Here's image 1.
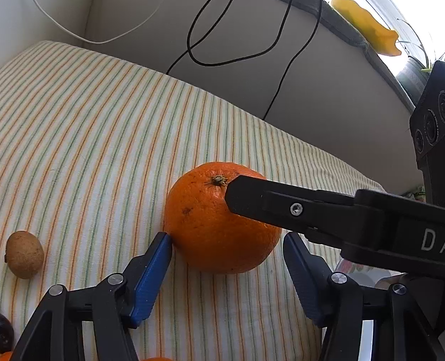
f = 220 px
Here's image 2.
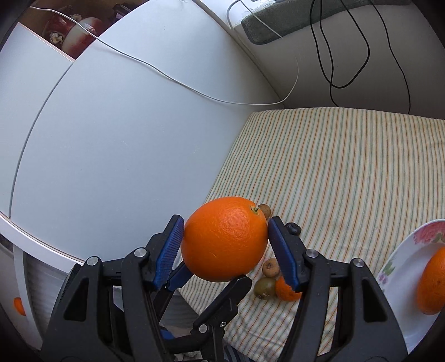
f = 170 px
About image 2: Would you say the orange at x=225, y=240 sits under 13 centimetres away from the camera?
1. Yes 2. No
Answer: 1
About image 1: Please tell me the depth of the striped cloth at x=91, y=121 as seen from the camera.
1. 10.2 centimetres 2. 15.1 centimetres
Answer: 2
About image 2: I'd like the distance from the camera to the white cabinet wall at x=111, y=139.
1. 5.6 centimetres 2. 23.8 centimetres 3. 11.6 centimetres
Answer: 2
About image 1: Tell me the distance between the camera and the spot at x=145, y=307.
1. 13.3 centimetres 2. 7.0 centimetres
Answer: 2
